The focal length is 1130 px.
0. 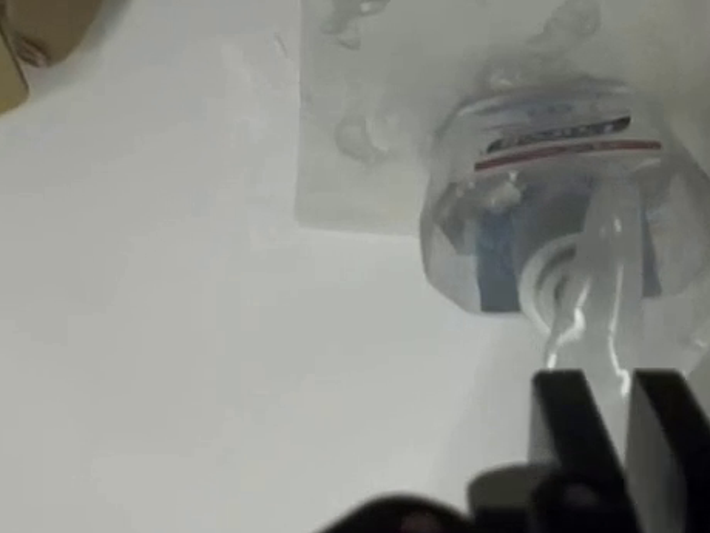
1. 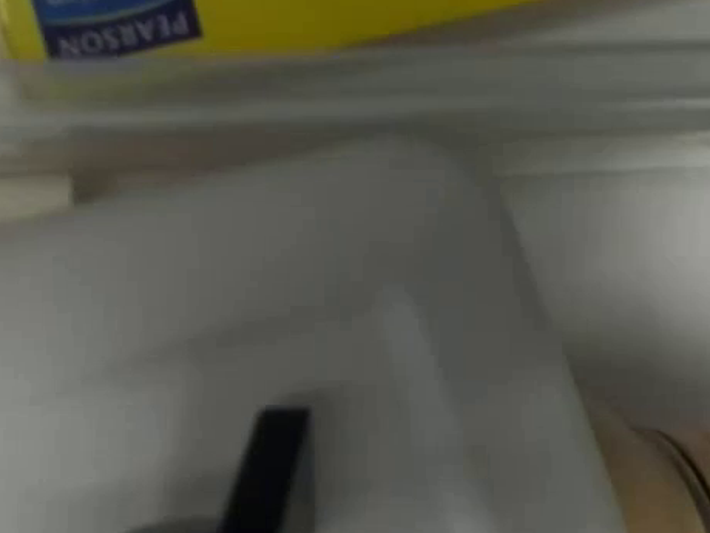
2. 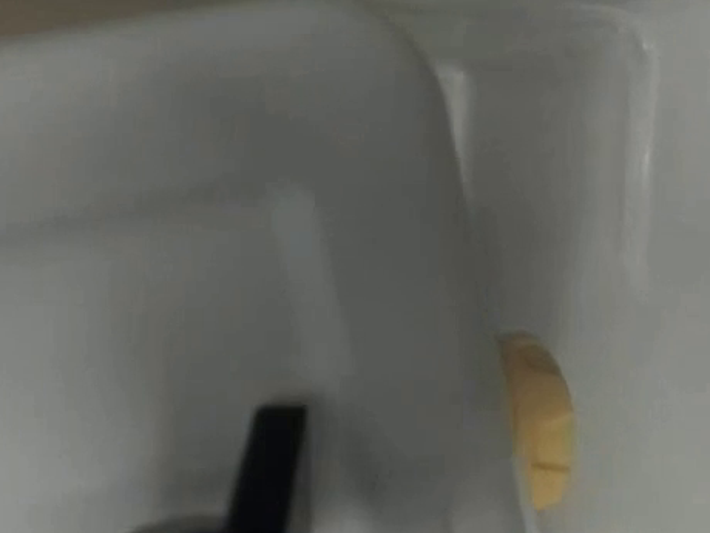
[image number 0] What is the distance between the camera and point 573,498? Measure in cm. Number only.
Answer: 12.5
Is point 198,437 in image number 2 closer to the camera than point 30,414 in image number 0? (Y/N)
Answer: Y.
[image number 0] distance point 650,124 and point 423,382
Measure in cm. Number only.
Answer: 14.4
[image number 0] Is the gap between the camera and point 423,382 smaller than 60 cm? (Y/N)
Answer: Y.
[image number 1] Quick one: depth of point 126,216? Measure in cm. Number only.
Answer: 11.4
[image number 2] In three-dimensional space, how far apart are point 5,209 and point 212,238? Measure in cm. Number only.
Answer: 2.6
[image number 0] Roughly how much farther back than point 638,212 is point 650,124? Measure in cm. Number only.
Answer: 4.4
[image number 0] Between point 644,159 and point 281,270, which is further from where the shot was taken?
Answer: point 281,270
